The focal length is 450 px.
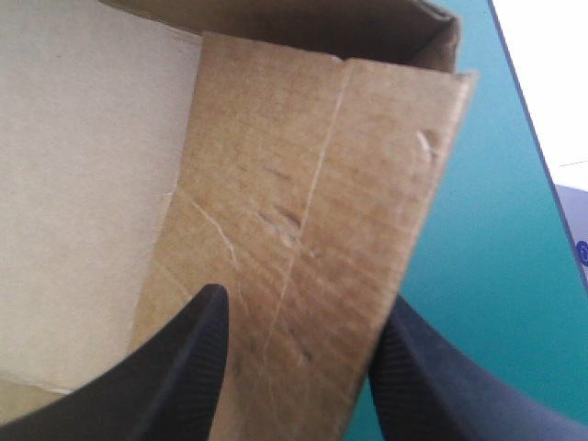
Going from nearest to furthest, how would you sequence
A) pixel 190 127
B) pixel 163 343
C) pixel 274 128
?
pixel 163 343 → pixel 274 128 → pixel 190 127

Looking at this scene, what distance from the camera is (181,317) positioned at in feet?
0.321

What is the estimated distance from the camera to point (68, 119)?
0.641 feet

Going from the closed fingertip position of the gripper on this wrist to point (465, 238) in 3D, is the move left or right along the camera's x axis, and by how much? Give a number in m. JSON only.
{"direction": "right", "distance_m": 0.081}

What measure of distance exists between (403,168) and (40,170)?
0.550 feet

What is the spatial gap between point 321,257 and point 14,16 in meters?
0.168

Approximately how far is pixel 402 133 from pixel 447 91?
1.2 centimetres

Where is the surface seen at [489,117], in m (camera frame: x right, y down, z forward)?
(0.090, -0.038, 0.210)

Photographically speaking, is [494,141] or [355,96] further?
[494,141]

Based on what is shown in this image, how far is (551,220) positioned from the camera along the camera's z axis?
0.720 ft

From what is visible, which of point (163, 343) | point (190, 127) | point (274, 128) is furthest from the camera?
point (190, 127)

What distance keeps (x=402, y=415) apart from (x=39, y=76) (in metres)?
0.188

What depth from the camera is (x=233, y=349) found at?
136 millimetres

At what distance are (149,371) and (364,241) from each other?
0.167 ft

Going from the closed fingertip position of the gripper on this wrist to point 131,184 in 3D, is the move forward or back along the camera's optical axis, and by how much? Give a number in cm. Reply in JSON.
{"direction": "forward", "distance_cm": 7.9}

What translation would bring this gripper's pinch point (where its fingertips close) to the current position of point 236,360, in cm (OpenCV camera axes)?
(-1.8, 1.5, 1.2)

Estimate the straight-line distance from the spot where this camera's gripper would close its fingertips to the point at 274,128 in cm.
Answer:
5.5

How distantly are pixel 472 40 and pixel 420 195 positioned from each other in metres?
0.142

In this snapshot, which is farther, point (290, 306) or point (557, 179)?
point (557, 179)

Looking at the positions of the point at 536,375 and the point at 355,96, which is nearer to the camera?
the point at 355,96

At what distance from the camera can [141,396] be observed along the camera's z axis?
7.0cm

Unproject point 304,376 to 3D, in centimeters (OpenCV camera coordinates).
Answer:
(0.3, 4.3, 11.1)

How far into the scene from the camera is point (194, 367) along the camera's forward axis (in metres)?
0.087

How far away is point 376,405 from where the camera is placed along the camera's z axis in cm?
11.1

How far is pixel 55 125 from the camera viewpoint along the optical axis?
0.641 feet

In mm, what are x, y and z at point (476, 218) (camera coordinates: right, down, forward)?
(87, 9, 218)

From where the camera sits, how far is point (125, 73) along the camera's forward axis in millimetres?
194
